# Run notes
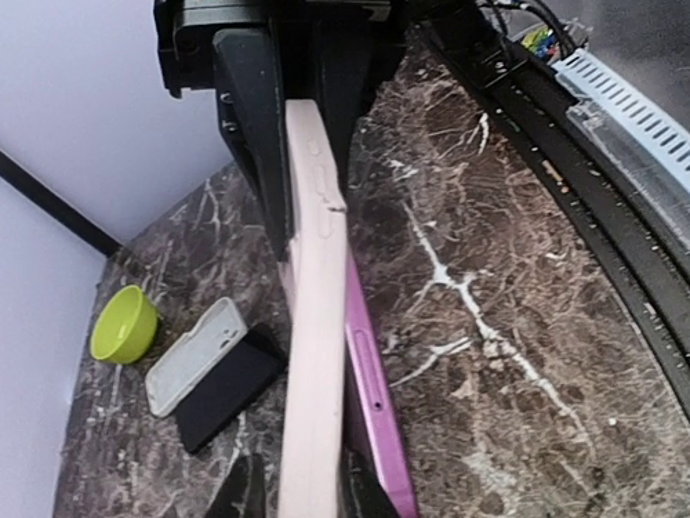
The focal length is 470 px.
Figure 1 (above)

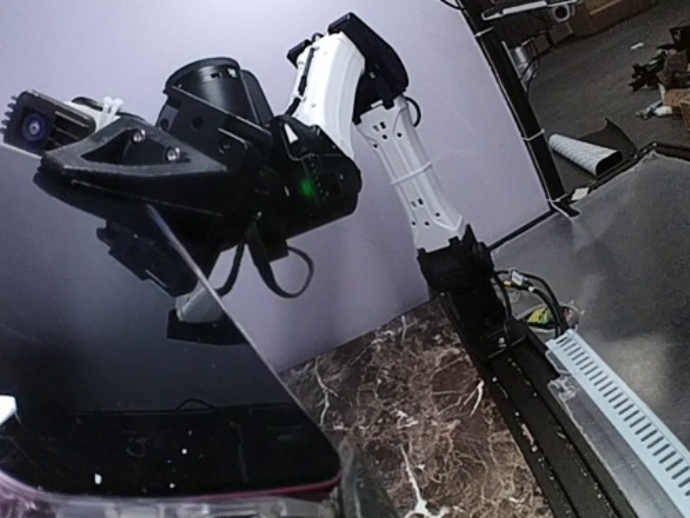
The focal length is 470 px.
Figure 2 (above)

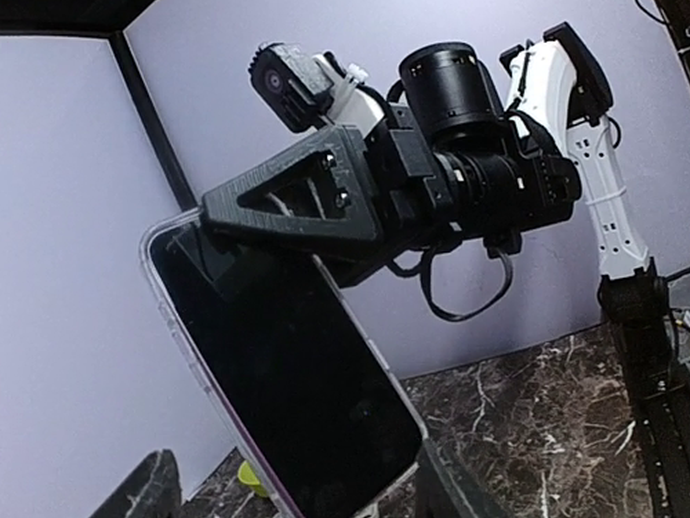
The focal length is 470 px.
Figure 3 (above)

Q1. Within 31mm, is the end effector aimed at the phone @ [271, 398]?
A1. nope

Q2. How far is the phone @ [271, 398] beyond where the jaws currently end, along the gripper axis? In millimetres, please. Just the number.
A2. 77

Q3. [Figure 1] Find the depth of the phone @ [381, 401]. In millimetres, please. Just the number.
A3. 96

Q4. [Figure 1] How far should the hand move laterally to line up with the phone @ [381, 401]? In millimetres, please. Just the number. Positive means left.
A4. -18

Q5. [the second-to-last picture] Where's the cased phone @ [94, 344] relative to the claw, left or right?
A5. left

